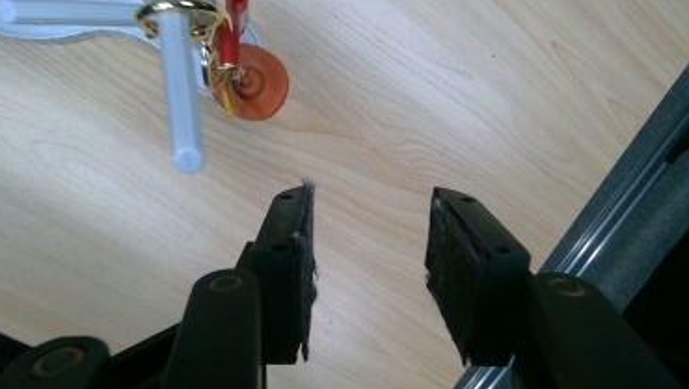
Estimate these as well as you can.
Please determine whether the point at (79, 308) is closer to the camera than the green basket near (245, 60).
not in view
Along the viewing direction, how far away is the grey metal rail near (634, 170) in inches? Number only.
48.1
